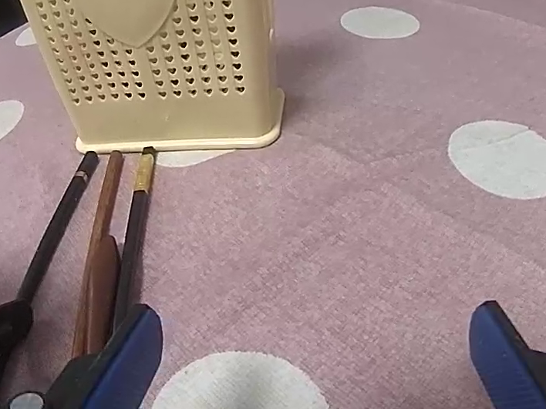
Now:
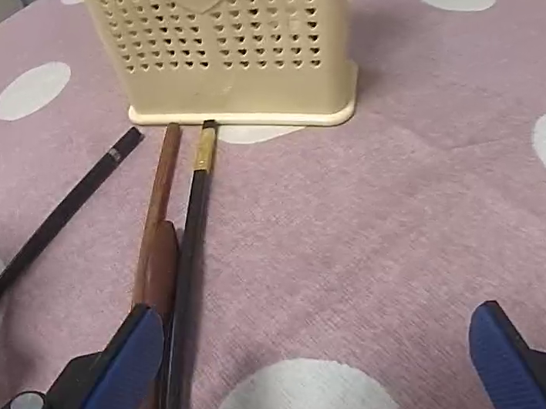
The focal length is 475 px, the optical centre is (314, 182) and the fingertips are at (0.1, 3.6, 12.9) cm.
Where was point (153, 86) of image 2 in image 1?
[97, 117]
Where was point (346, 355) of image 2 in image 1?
[271, 347]
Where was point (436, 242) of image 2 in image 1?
[354, 244]
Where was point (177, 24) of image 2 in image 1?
[117, 58]
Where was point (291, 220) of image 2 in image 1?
[220, 232]
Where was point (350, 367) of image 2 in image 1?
[275, 357]
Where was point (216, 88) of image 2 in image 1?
[153, 118]
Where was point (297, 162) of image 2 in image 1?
[227, 181]
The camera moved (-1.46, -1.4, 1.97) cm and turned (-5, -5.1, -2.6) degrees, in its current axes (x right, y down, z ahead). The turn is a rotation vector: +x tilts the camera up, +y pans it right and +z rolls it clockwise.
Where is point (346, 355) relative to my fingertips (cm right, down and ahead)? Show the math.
Match in image 1: (271, 347)
Lens distortion: small
With the camera's turn undone = (271, 347) rotated by (5, 5.1, 2.6) degrees = (308, 300)
Disparity in y = 300 - 355 = -55 px
Pixels from centre = 300 - 182 = 118 px
Depth = (focal length × move down - pixels from centre × move ahead) / disparity = (475 × (-1.4) - 118 × 1.97) / (-55) = (-665 - 232.46) / (-55) = -897.46 / (-55) = 16.3 cm
Right of the camera ≈ 1.1 cm
Down from the camera ≈ 6.2 cm
Offset = (right, down, depth) - fingertips = (1.1, 6.2, 16.3) - (0.1, 3.6, 12.9) = (1.0, 2.6, 3.4) cm
Is that point where the fingertips would close? no
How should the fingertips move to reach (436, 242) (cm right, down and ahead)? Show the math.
Match in image 1: (354, 244)
Lens distortion: too large to triangulate
Depth ≈ 19.1 cm
Right of the camera ≈ 5.1 cm
Down from the camera ≈ 2.5 cm
Offset = (right, down, depth) - fingertips = (5.1, 2.5, 19.1) - (0.1, 3.6, 12.9) = (5.0, -1.1, 6.2) cm
Is that point where the fingertips would close? no
